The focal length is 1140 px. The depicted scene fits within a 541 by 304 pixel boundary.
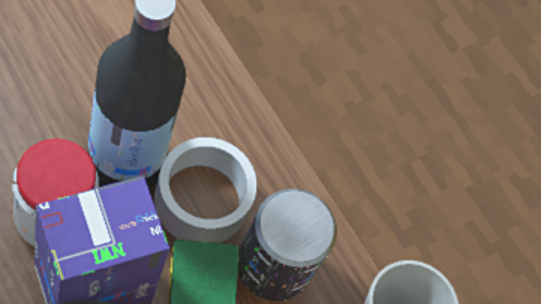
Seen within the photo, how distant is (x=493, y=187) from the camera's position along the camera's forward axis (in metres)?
2.088

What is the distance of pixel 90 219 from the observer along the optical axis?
0.930 metres

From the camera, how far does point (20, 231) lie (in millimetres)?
1061

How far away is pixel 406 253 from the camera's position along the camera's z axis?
2.001 meters

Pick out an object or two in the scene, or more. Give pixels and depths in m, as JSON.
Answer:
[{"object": "can", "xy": [286, 244], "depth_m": 1.004}]

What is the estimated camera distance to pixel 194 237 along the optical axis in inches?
42.81

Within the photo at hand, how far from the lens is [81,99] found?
1145 mm

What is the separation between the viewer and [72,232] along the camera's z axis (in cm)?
92.2
